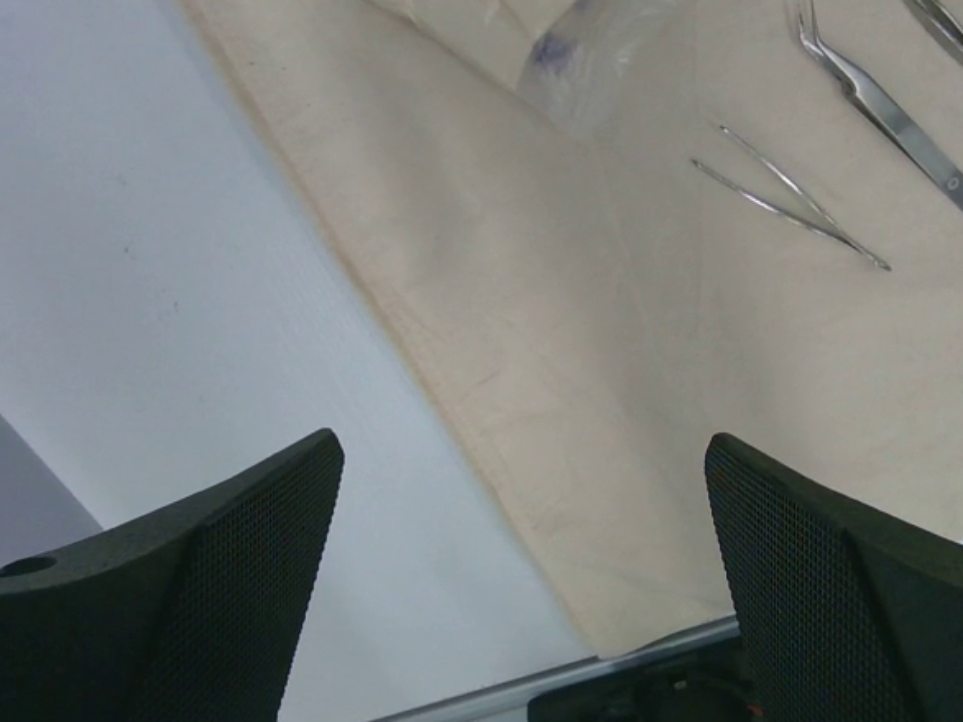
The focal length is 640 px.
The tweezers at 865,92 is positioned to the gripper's right.
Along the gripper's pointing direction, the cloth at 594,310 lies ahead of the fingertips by one hundred twenty-one millimetres.
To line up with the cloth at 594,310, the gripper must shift right.
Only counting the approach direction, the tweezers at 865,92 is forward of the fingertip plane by one hundred fifty-eight millimetres.
